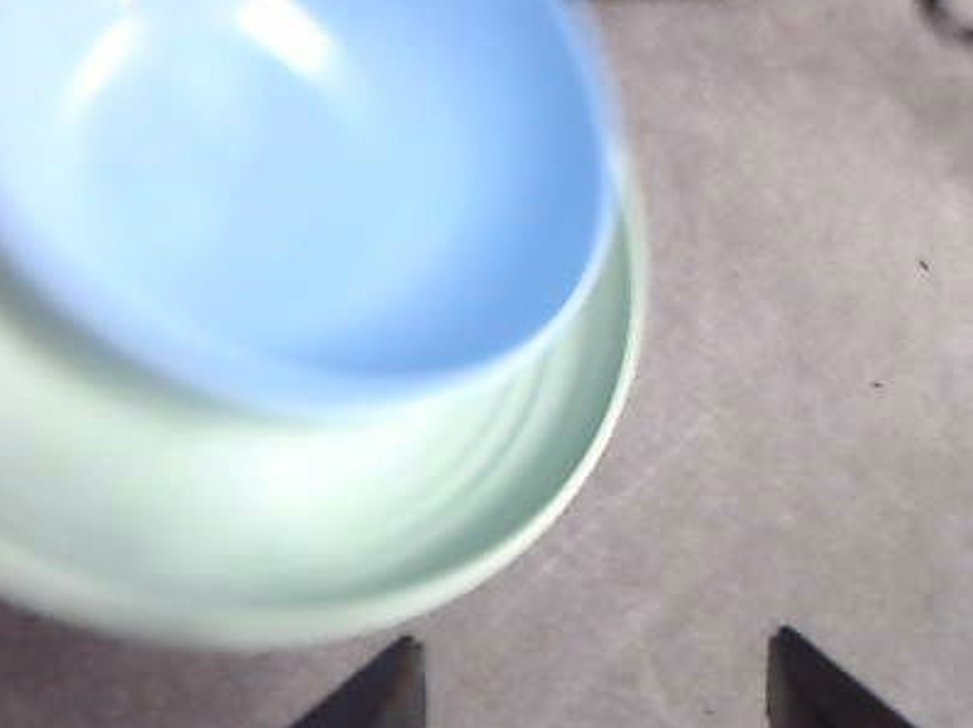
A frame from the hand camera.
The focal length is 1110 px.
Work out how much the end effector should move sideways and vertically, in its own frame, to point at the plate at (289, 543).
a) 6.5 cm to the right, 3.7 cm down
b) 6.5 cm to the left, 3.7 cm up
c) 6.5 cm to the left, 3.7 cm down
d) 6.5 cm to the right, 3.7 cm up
c
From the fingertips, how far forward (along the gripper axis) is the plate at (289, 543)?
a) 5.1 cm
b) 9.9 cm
b
